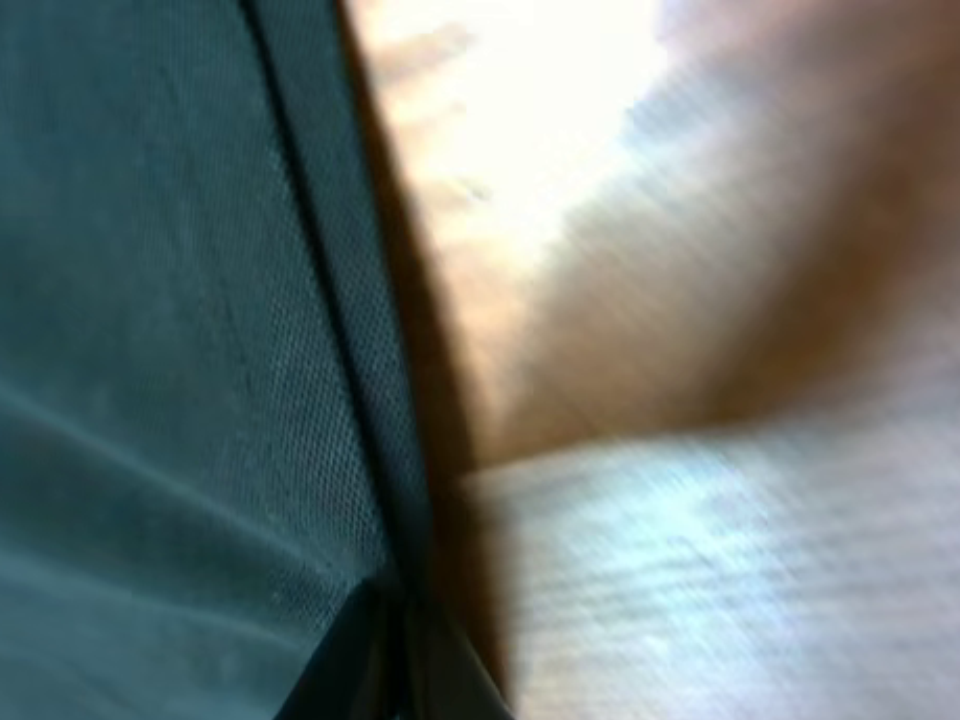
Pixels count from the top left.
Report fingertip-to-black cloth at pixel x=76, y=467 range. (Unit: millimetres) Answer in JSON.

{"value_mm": 95}

